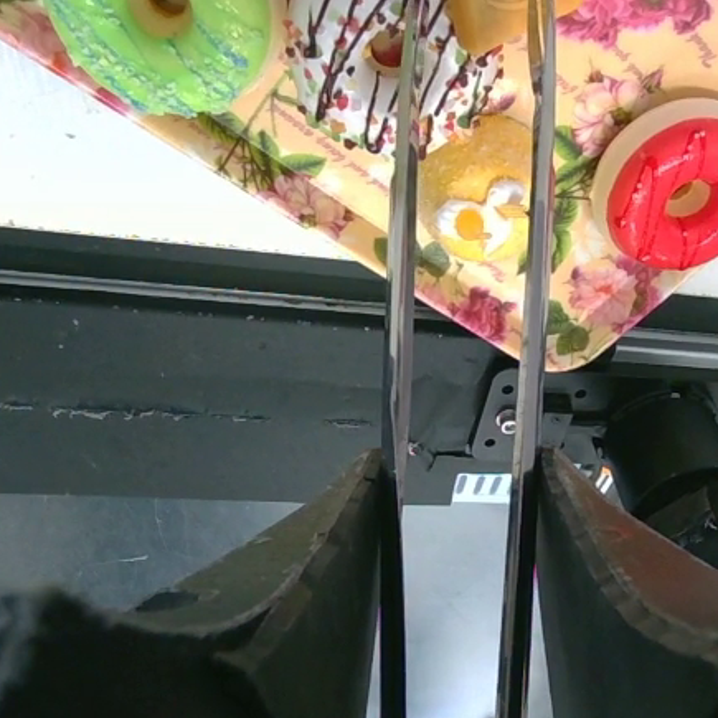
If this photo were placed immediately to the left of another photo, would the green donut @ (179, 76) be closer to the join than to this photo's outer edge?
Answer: no
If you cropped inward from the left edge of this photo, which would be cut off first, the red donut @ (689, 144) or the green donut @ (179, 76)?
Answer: the green donut
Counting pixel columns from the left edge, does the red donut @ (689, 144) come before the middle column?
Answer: no
